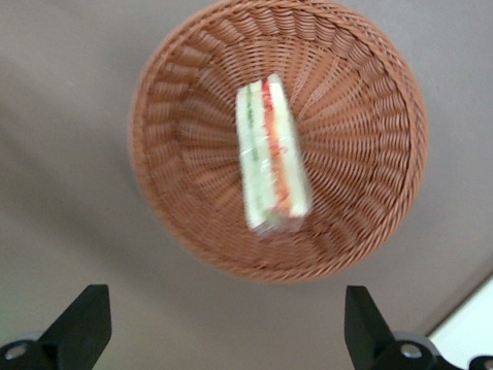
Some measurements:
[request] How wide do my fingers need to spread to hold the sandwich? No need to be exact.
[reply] 2 inches
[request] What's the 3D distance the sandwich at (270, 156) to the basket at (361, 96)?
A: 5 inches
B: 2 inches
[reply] A: 5 inches
